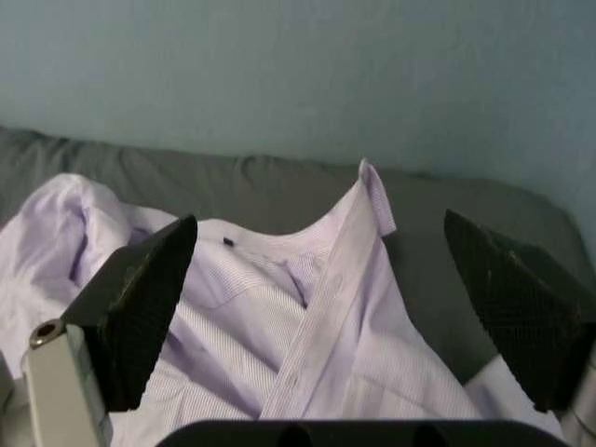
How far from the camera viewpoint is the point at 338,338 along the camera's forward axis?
22.9cm

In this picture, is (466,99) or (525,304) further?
(466,99)

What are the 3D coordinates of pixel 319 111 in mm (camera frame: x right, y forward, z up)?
(36, 423, 118)

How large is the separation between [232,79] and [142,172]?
21.6 cm

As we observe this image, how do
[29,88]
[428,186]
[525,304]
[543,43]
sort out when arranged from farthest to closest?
[29,88] > [428,186] > [543,43] > [525,304]

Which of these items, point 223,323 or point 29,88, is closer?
point 223,323

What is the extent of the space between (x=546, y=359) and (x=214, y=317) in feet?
0.824

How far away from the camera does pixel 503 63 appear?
0.319 meters

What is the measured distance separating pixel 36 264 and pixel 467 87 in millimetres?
482

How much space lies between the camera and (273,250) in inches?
14.17

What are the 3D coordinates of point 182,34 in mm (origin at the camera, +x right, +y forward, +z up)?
(-154, 420, 196)

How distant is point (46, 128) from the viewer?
0.651 meters

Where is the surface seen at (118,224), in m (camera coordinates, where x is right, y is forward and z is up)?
(-0.189, 0.327, -0.001)

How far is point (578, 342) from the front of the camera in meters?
0.063

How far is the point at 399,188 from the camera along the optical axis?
0.414 metres

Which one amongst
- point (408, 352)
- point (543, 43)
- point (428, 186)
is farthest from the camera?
point (428, 186)

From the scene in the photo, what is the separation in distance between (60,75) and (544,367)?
0.706 metres

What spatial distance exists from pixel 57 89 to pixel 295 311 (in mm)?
592

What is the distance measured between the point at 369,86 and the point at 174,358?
31.5cm

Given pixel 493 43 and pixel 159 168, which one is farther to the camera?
pixel 159 168

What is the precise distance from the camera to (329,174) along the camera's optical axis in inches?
17.85

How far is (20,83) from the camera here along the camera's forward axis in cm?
59.0

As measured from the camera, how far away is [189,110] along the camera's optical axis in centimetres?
49.7
